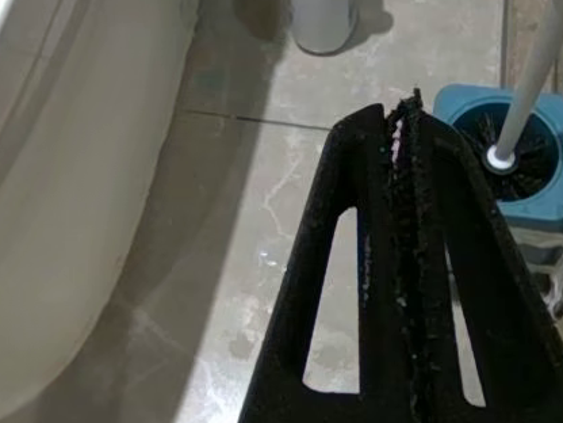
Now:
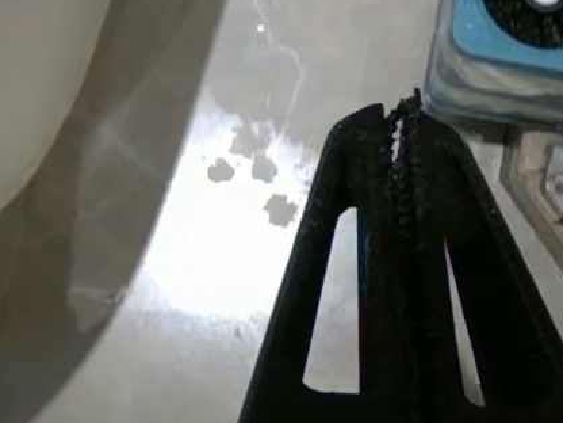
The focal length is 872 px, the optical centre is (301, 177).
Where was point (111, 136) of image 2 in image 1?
[145, 319]
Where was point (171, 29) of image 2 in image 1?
[196, 226]
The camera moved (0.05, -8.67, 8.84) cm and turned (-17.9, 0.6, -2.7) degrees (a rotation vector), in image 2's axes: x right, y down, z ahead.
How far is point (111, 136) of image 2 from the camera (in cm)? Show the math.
Match in image 1: (145, 319)
Lens distortion: small
Corrected for the turn = (145, 319) rotated by (17.9, -0.6, 2.7) degrees = (135, 37)
Shift in y = 37 - 136 = -99 px
Pixels from centre = 37 - 177 = -140 px
Depth = (focal length * move down - pixels from centre * move ahead) / shift = (872 * (-8.67) - (-140) * 8.84) / (-99) = (-7560.24 - (-1237.6)) / (-99) = -6322.64 / (-99) = 63.9 cm
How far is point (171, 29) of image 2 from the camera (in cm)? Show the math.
Match in image 1: (196, 226)
Lens distortion: small
Corrected for the turn = (196, 226) rotated by (17.9, -0.6, 2.7) degrees = (187, -57)
Shift in y = -57 - 29 = -86 px
Pixels from centre = -57 - 177 = -234 px
Depth = (focal length * move down - pixels from centre * move ahead) / shift = (872 * (-8.67) - (-234) * 8.84) / (-86) = (-7560.24 - (-2068.56)) / (-86) = -5491.68 / (-86) = 63.9 cm
